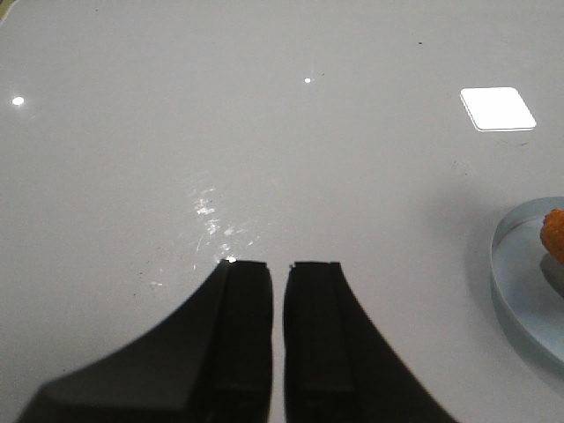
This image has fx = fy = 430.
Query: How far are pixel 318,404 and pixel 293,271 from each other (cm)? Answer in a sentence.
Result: The Euclidean distance from pixel 318,404 to pixel 293,271 measures 4.3 cm.
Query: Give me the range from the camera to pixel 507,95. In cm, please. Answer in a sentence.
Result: From where the picture was taken, pixel 507,95 is about 55.7 cm away.
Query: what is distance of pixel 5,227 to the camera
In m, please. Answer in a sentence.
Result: In this image, the depth of pixel 5,227 is roughly 0.416 m.
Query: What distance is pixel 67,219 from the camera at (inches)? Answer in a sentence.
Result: Pixel 67,219 has a depth from the camera of 16.7 in.
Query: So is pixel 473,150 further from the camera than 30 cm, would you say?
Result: yes
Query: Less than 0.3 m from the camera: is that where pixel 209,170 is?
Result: no
